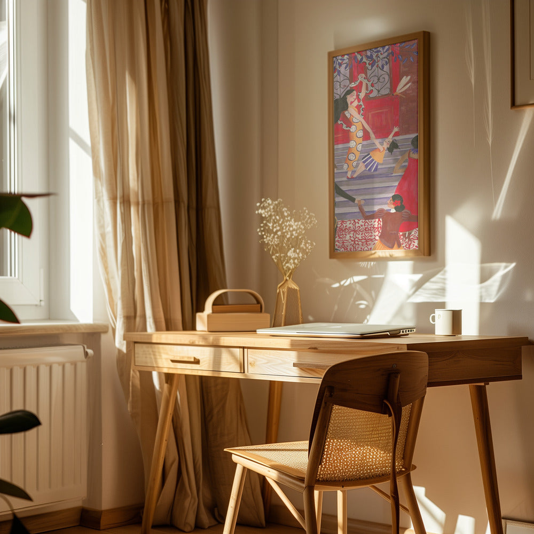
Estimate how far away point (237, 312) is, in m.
2.39
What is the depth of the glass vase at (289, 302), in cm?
245.9
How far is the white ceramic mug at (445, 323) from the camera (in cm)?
206.2
